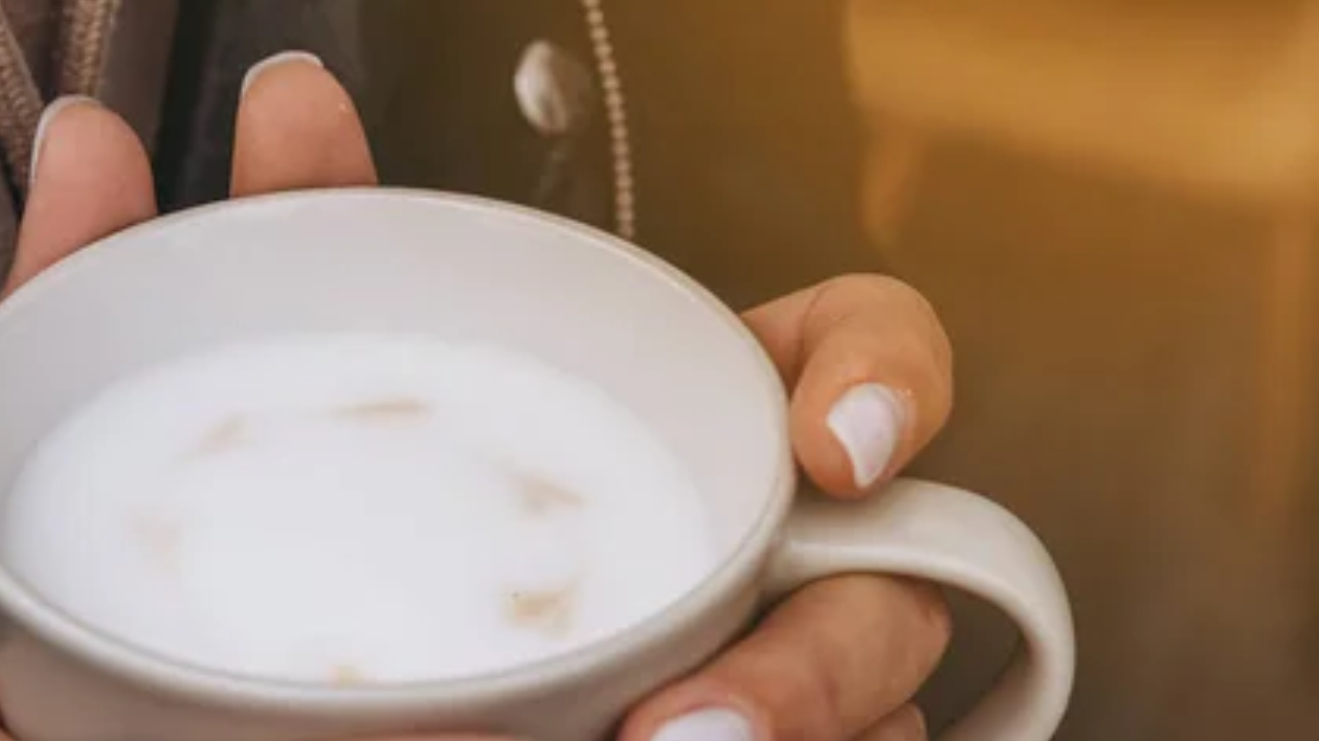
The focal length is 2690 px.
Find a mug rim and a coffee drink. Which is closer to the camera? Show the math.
Mug rim: at (340, 695), depth ≈ 26.8 cm
Coffee drink: at (356, 510), depth ≈ 31.6 cm
Depths: 26.8 < 31.6
Closer: mug rim
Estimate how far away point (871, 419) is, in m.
0.30
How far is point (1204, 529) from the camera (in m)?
0.43
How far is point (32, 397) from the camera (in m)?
0.32
